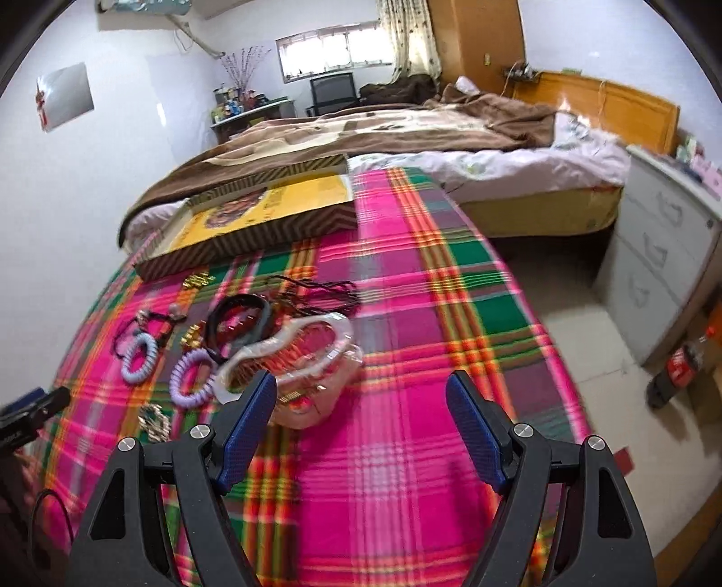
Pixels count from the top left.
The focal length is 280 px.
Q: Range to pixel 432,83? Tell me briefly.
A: About 192.9 cm.
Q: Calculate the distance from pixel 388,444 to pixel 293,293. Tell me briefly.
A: 13.9 cm or so.
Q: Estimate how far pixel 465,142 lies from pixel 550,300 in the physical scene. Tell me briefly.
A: About 60.4 cm.
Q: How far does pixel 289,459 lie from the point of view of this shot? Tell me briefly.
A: 13.7 cm, roughly.
